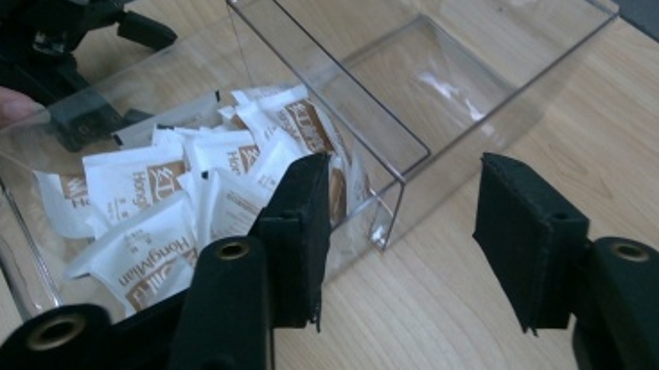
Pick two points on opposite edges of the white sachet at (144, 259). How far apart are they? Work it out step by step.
True span ≈ 3.4 cm
Endpoints: (119, 226), (162, 281)
Span in pixels = √((162 − 119)² + (281 − 226)²) = 70 px
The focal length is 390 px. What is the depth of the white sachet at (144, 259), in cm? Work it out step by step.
Depth = focal length × true span / span in pixels = 390 × 3.4 / 70 = 18.9 cm
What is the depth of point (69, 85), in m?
0.241
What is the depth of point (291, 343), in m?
0.239
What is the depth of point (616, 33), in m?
0.393
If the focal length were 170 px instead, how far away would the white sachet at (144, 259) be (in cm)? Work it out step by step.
Depth = focal length × true span / span in pixels = 170 × 3.4 / 70 = 8.3 cm
